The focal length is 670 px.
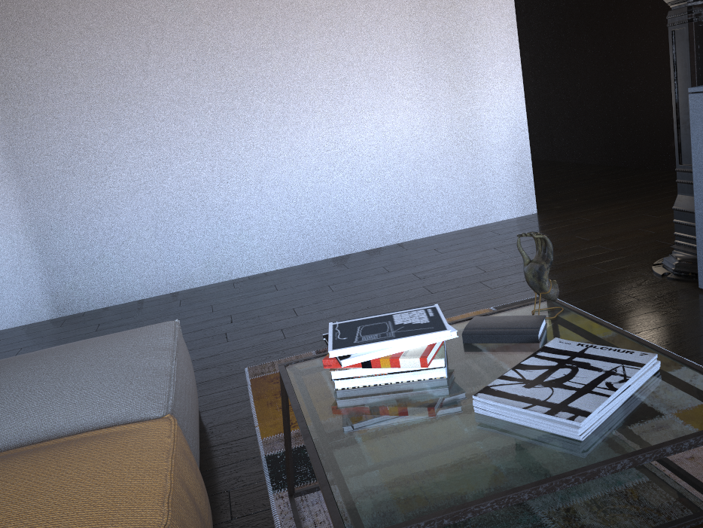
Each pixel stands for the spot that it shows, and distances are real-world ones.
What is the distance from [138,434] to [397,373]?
0.59 metres

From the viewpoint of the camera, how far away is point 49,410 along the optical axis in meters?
1.72

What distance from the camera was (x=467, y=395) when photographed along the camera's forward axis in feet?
4.34

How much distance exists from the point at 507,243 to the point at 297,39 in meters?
1.87

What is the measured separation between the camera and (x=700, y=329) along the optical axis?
7.92ft

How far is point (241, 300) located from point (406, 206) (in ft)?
4.63

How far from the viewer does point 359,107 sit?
14.6ft

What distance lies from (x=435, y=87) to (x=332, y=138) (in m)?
0.80

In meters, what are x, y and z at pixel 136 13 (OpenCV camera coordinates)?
(-1.30, -1.51, 4.05)

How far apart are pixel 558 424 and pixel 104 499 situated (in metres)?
0.82

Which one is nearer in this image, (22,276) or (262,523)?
(262,523)

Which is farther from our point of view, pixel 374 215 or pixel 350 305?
pixel 374 215

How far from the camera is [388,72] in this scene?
14.6ft

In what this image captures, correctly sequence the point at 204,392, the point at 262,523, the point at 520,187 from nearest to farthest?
the point at 262,523 → the point at 204,392 → the point at 520,187

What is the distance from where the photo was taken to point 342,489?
1.08 meters

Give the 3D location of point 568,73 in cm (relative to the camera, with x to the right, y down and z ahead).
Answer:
(223, -196, 680)

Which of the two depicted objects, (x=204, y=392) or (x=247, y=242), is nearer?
(x=204, y=392)

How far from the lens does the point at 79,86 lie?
4.06 metres

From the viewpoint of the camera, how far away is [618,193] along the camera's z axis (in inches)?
199

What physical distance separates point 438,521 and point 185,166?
3659 millimetres

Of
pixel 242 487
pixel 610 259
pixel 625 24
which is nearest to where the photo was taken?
pixel 242 487

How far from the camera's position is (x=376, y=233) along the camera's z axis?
4.65 meters

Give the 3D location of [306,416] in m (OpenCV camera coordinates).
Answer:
(-0.09, 0.31, 1.36)
